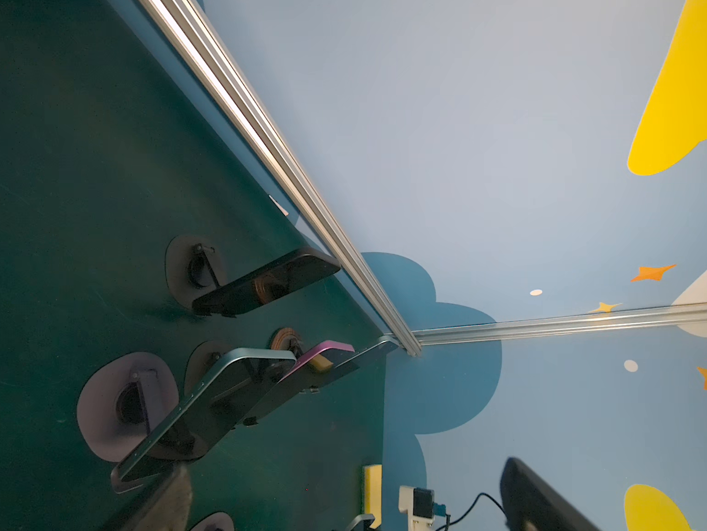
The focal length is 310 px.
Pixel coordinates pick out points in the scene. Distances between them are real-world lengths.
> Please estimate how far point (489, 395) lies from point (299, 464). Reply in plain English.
54.4 centimeters
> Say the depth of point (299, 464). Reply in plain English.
Its depth is about 44.9 centimeters.
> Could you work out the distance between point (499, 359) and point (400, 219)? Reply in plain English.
I get 50.8 centimeters.
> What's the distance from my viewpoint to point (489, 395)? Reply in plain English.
Roughly 77.5 centimeters.
